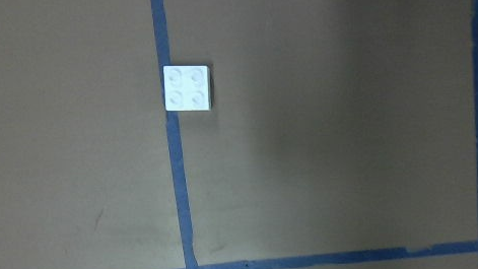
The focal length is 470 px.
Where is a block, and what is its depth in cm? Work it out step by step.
Pixel: (187, 83)
Edges: (164, 88), (209, 88)
Apparent span = 209 − 164 = 45 px
Real span ≈ 3.3 cm
Depth = focal length × real span / apparent span = 470 × 3.3 / 45 = 34.5 cm
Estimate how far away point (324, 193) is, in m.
0.378
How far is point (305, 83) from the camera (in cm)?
36.4
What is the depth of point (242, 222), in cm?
38.2
